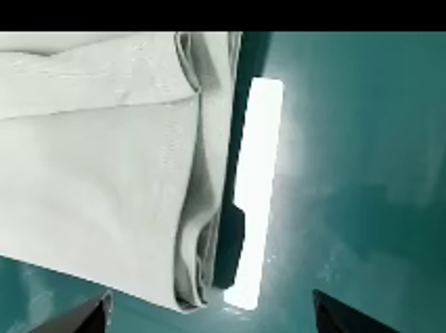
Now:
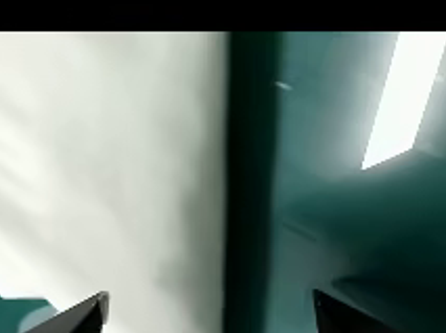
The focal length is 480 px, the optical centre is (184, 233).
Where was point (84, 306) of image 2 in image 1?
on the gripper
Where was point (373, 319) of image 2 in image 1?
on the gripper
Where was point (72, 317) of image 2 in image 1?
on the gripper
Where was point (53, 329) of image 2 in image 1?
on the gripper
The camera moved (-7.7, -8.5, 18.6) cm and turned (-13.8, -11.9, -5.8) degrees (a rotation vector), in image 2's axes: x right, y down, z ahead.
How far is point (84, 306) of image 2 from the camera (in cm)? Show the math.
Match in image 1: it moves with the camera, so can't triangulate
Depth ≈ 15.2 cm
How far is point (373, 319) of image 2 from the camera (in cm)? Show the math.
Match in image 1: it moves with the camera, so can't triangulate
Depth ≈ 14.2 cm
